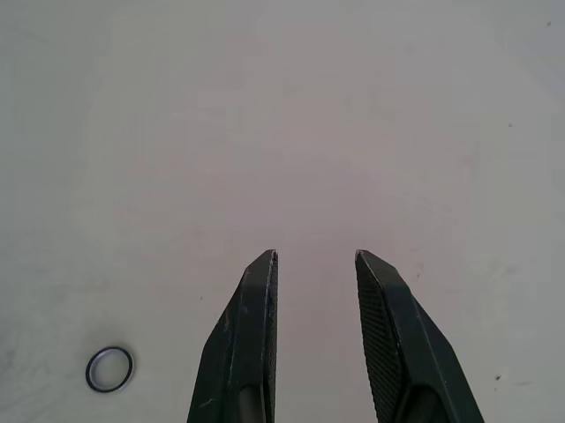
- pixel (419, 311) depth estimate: 7.4 centimeters.
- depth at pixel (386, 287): 7.9 centimeters.
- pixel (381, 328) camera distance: 7.6 centimeters.
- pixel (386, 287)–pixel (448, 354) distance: 1.8 centimeters.
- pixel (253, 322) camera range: 7.2 centimeters.
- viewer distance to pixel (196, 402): 6.1 centimeters.
